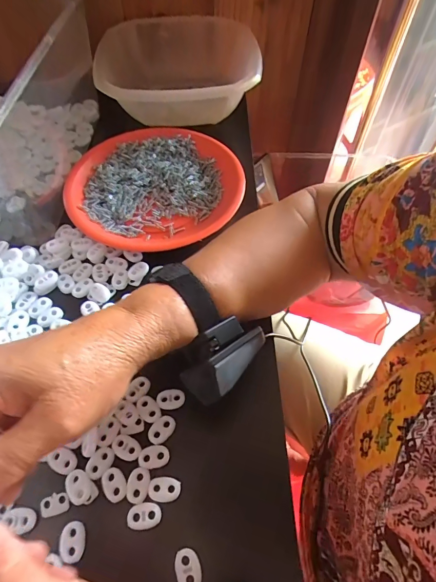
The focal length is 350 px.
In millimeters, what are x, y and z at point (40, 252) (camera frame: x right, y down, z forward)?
(-184, -40, 362)

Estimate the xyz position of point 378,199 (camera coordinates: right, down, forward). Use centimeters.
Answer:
(11.4, -6.5, 24.9)

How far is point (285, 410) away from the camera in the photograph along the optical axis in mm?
505

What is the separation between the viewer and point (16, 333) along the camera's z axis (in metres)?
0.310

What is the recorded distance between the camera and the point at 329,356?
0.486 meters

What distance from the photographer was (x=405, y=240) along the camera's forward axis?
0.234 m

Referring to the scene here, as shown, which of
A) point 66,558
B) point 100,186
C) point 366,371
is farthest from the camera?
point 366,371

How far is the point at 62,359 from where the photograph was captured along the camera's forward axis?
0.184m

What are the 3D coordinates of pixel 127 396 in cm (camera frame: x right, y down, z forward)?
(-7.3, 8.5, 28.2)

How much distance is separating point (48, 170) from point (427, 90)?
768 millimetres

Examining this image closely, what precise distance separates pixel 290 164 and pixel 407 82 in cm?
25.8

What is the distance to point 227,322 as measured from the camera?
0.249m

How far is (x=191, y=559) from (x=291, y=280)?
21.2 centimetres

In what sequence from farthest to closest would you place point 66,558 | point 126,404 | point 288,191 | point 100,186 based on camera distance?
point 288,191 → point 100,186 → point 126,404 → point 66,558

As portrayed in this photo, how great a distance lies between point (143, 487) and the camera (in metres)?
0.248

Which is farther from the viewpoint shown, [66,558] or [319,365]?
[319,365]

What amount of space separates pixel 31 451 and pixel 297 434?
391 millimetres

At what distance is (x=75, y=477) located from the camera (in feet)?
0.820

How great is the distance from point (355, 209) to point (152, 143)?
0.274 m

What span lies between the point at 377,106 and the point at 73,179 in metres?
0.606

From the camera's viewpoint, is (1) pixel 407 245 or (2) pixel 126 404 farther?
(2) pixel 126 404

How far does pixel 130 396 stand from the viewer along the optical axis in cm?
28.2

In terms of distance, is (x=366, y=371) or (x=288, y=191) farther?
(x=288, y=191)
